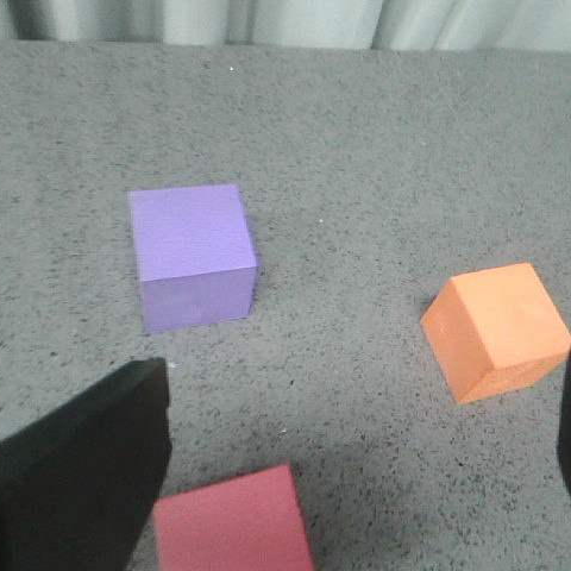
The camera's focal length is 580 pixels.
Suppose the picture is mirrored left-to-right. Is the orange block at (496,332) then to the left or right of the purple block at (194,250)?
left

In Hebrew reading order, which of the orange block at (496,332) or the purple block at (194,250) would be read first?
the orange block

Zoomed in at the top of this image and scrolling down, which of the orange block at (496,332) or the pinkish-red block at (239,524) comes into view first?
the orange block

